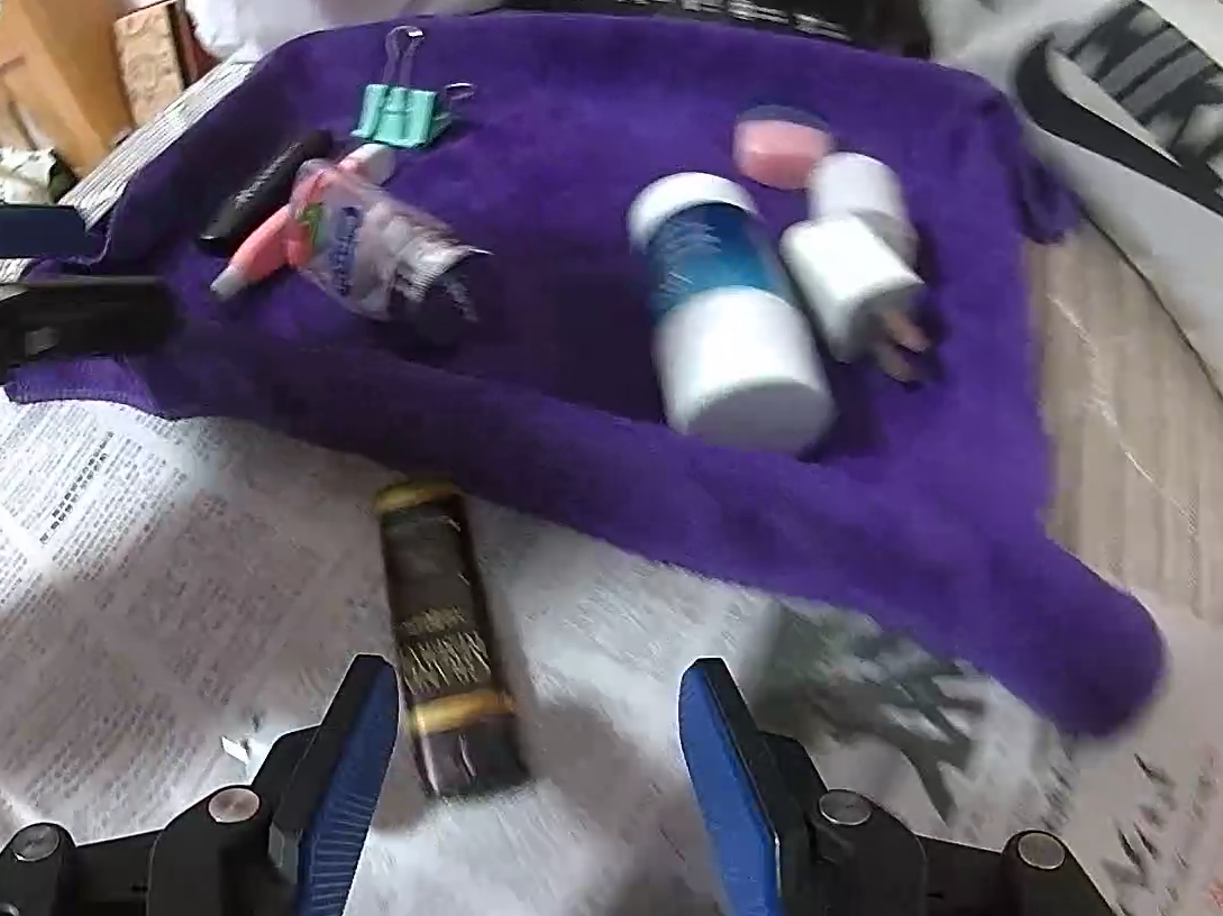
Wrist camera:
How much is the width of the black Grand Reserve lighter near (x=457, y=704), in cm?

Roughly 2.2 cm.

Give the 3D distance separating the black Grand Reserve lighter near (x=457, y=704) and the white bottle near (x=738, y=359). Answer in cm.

Roughly 9.3 cm.

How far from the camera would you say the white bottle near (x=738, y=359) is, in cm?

Roughly 13.6 cm.

